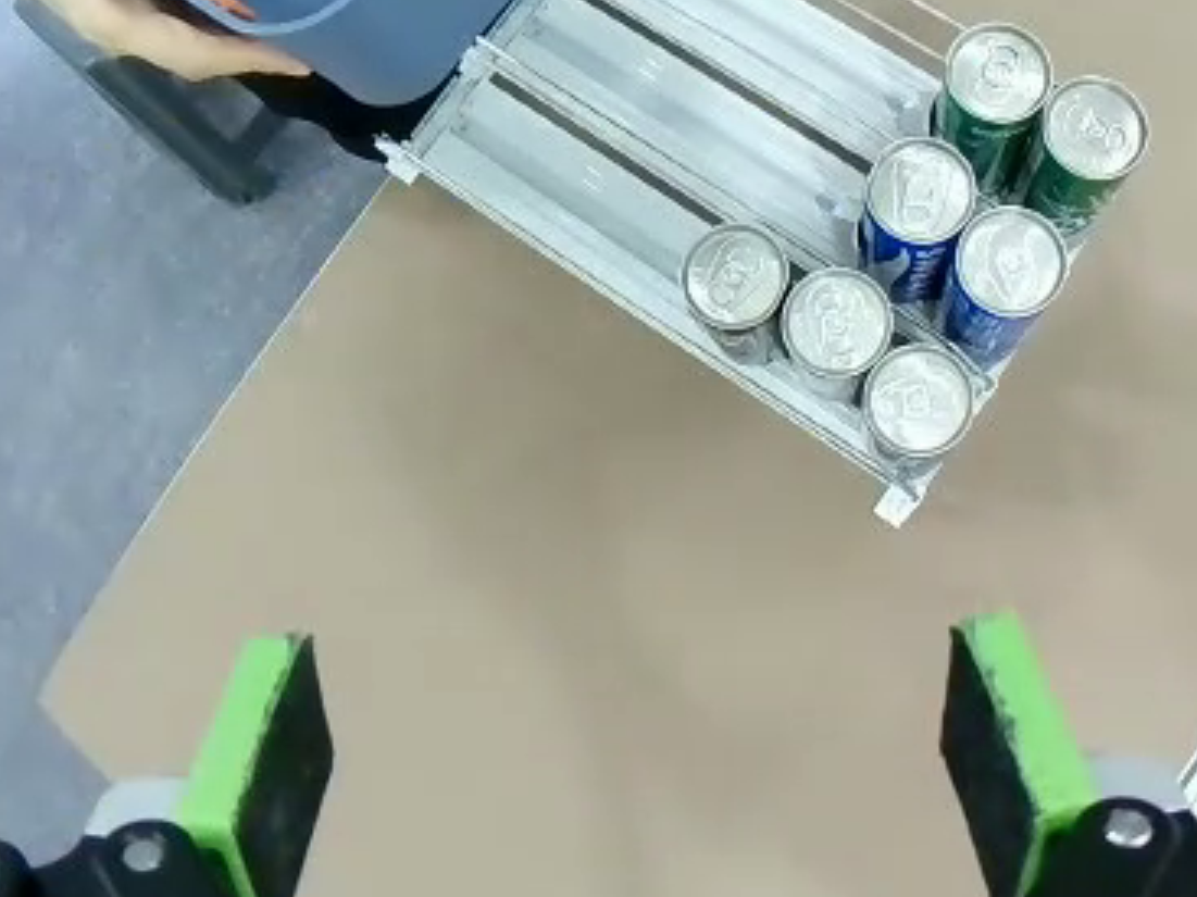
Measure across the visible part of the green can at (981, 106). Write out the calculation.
Real size ≈ 4.7 cm
Opposite edges: (941, 95), (1035, 123)
Apparent size = sqrt((1035 - 941)^2 + (123 - 95)^2) = 98 px
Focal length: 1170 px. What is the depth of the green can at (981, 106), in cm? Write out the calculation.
Depth = focal length * real size / apparent size = 1170 * 4.7 / 98 = 56.1 cm
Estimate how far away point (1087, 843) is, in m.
0.093
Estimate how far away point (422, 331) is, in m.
0.705
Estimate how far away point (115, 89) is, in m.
1.408
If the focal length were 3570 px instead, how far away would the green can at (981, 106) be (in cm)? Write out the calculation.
Depth = focal length * real size / apparent size = 3570 * 4.7 / 98 = 171.2 cm
